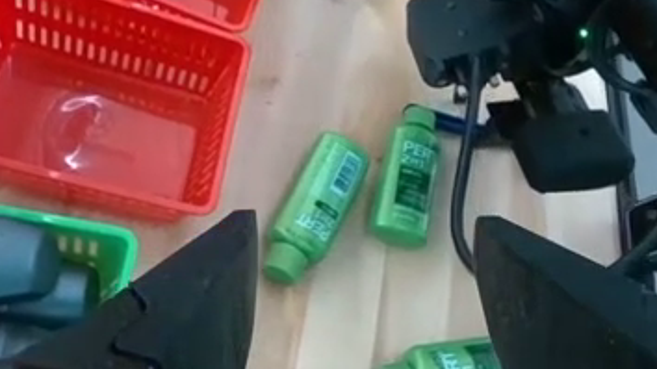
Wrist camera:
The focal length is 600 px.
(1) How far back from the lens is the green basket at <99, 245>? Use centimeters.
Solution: roughly 27.7cm
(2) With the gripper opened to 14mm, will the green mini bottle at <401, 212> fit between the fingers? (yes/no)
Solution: no
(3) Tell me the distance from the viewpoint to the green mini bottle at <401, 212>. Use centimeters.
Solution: roughly 36.9cm
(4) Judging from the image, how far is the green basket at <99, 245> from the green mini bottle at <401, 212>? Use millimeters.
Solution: roughly 179mm
